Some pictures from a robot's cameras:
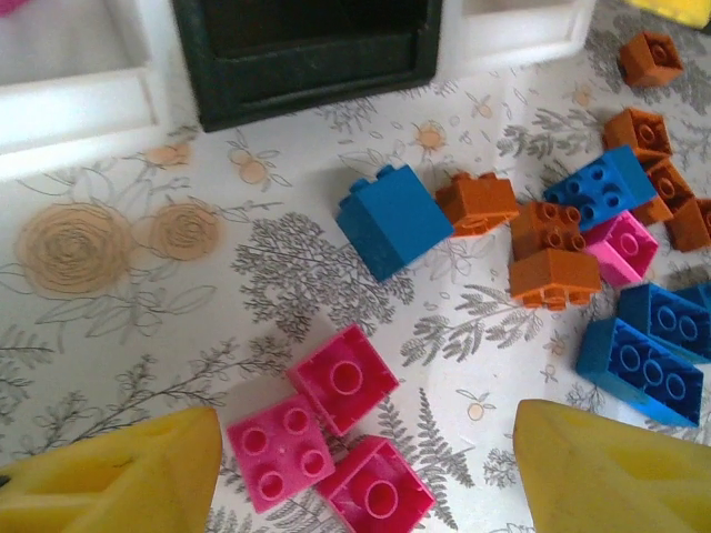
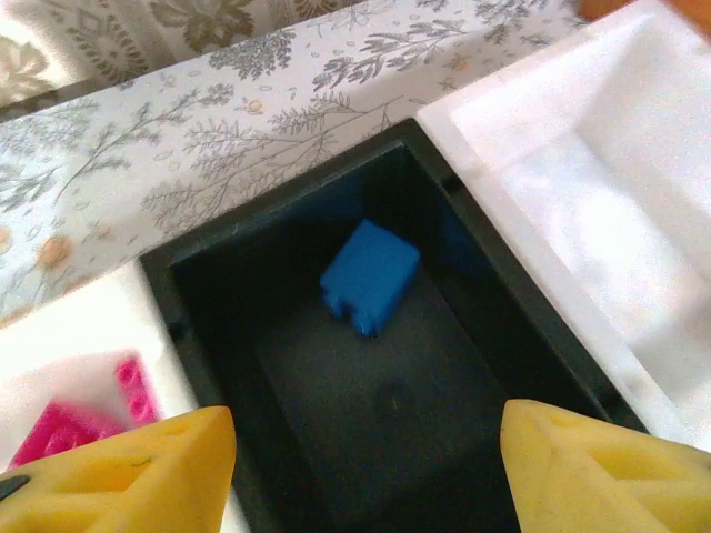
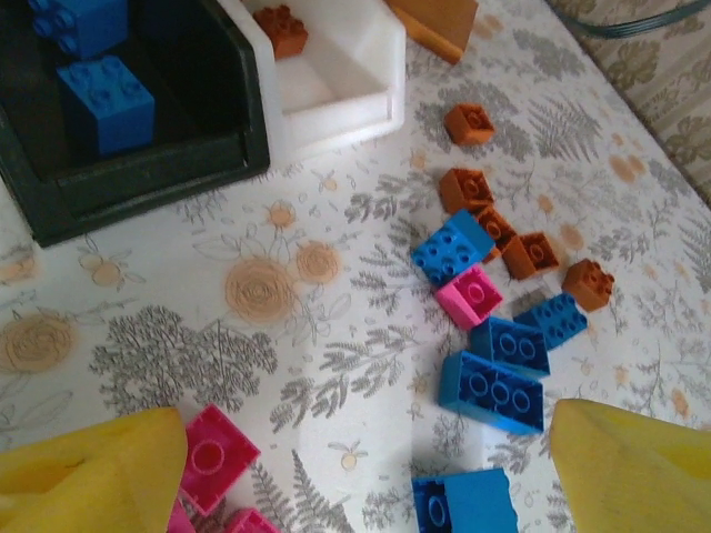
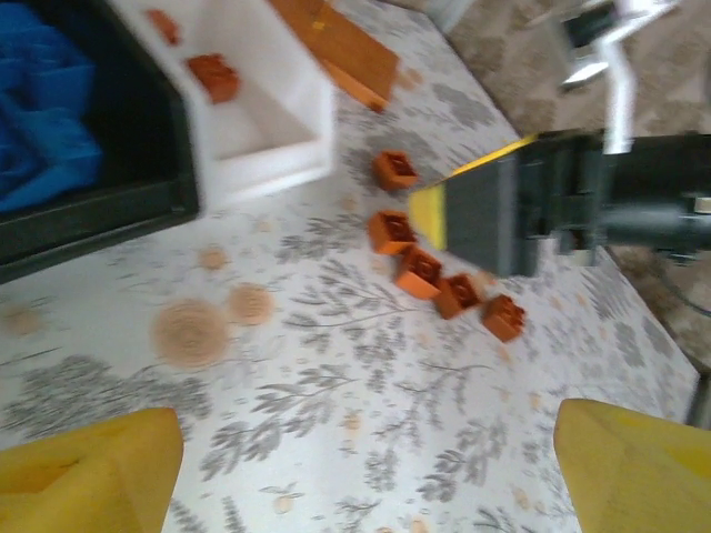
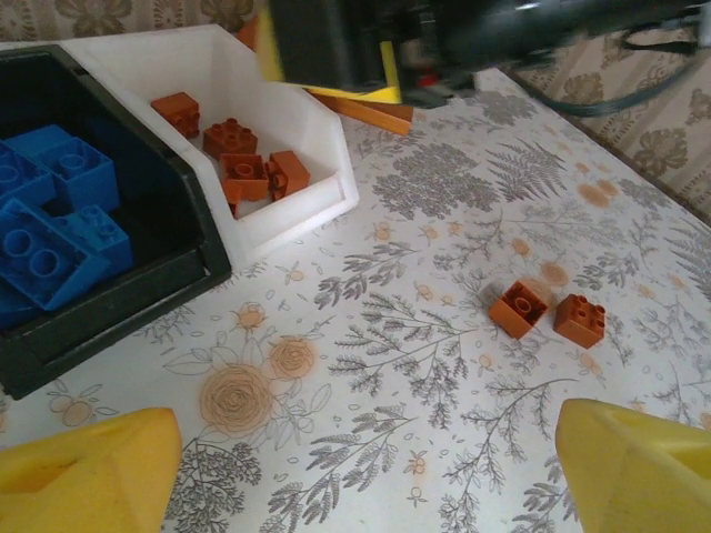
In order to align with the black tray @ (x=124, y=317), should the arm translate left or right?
The black tray @ (x=124, y=317)? left.
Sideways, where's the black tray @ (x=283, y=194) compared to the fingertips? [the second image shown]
3.1 centimetres left to line up with the black tray @ (x=283, y=194).
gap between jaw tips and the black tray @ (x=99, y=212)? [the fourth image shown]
Close to 18.2 centimetres.
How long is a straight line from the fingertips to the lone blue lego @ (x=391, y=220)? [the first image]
About 10.7 centimetres straight-line.
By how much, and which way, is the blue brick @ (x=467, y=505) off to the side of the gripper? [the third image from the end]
About 5.0 centimetres right, I think.
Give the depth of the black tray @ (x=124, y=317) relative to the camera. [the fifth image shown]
Its depth is about 21.9 centimetres.
